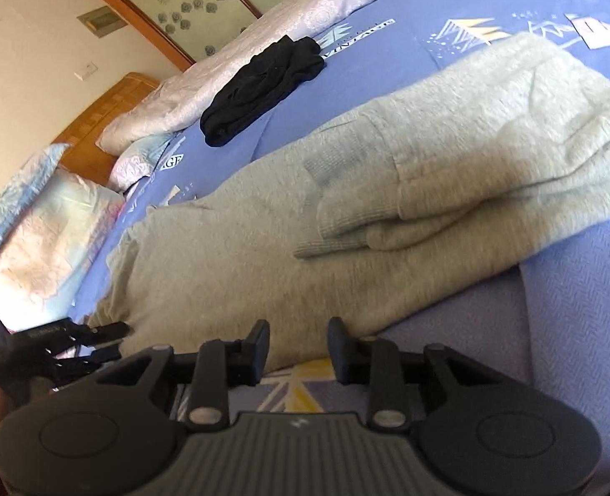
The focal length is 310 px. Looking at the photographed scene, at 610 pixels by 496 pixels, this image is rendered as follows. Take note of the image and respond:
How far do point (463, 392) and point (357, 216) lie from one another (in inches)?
5.49

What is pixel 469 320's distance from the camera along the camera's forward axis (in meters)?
0.143

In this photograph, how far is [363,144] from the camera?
0.221 metres

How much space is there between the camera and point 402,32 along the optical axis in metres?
0.419

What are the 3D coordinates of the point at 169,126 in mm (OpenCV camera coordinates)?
(-501, -452, 1020)

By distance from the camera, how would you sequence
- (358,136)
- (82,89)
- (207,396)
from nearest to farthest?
1. (207,396)
2. (358,136)
3. (82,89)

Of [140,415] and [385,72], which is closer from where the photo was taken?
[140,415]

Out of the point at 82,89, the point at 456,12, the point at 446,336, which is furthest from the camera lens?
the point at 82,89

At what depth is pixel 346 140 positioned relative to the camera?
22.8cm

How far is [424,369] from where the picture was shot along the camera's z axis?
84mm

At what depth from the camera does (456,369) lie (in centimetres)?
7.7

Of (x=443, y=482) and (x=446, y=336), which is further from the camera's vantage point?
(x=446, y=336)

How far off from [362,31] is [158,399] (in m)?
0.694

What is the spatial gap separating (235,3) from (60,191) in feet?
6.053

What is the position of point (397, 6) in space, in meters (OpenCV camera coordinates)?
(0.202, -0.534, 0.513)

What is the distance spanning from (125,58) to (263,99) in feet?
7.117

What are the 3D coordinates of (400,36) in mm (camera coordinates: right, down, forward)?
(156, -350, 412)

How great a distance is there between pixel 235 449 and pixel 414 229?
6.18 inches

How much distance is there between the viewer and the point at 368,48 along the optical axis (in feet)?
1.500

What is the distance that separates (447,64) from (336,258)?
28.1 cm

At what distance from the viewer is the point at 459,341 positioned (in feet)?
0.460

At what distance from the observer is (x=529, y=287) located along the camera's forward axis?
129mm

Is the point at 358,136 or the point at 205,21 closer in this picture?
the point at 358,136
